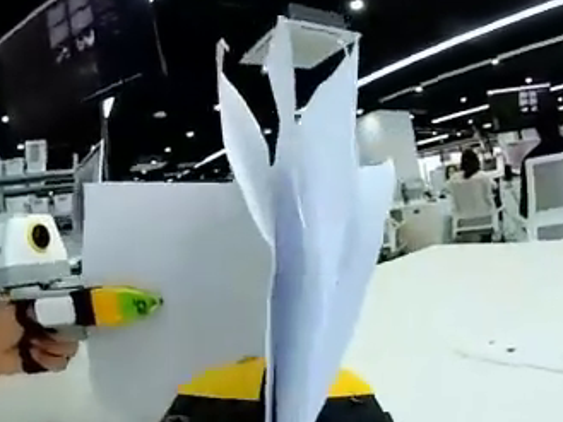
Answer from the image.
**Question:** Depth of the spot at pixel 108,369 from the viewer (centimeters)?
**Answer:** The camera is 24.5 cm from the spot at pixel 108,369.

**Question:** Which object lies further away from the lens, the spot at pixel 245,57 or the spot at pixel 538,405?
**Answer:** The spot at pixel 245,57 is further away.

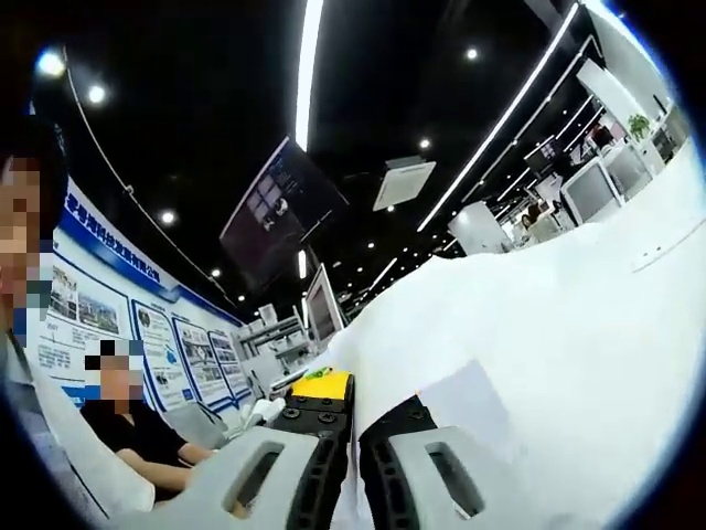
**Question:** Depth of the spot at pixel 320,129 from the viewer (centimeters)?
**Answer:** The camera is 230.7 cm from the spot at pixel 320,129.

**Question:** Which object lies further away from the lens, the spot at pixel 317,224 or the spot at pixel 475,124?
**Answer:** The spot at pixel 475,124 is further away.

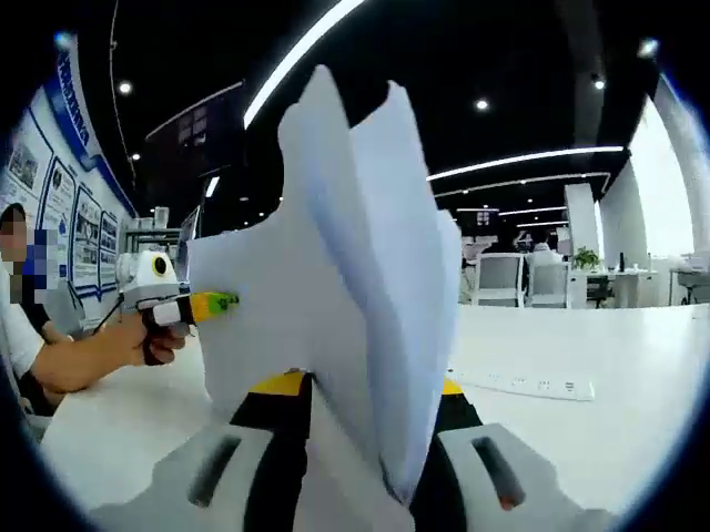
**Question:** Depth of the spot at pixel 181,132 from the viewer (centimeters)?
**Answer:** The camera is 61.1 cm from the spot at pixel 181,132.

**Question:** Which object lies further away from the lens, the spot at pixel 240,128 or the spot at pixel 190,384?
**Answer:** The spot at pixel 240,128 is further away.

